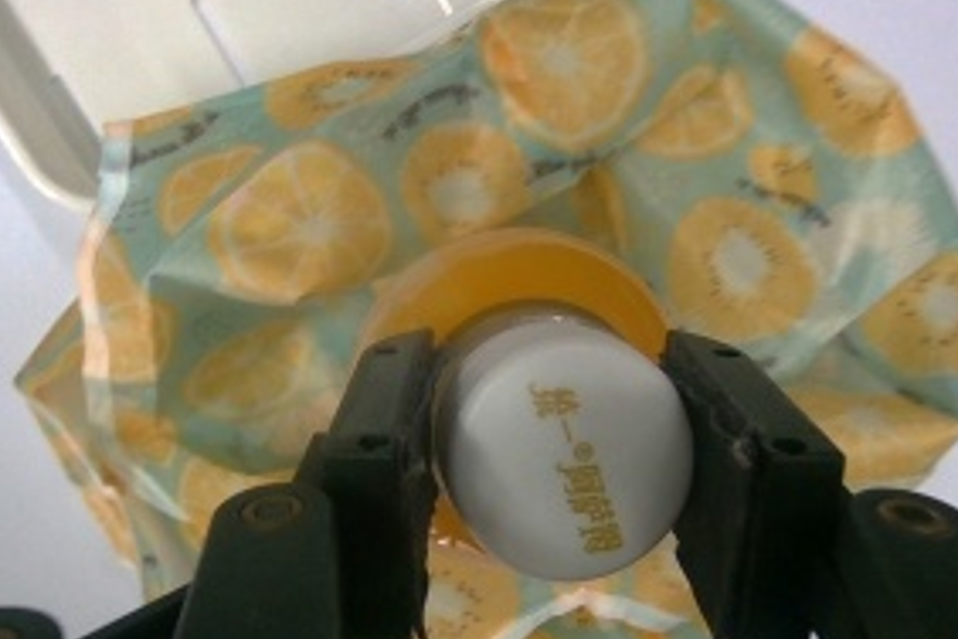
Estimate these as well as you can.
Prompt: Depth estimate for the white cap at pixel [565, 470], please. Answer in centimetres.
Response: 8.9 cm

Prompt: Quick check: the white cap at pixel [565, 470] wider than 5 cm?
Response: No

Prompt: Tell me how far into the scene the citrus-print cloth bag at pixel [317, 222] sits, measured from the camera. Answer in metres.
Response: 0.188 m

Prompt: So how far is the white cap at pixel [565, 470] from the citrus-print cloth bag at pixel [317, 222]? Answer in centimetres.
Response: 12.1 cm

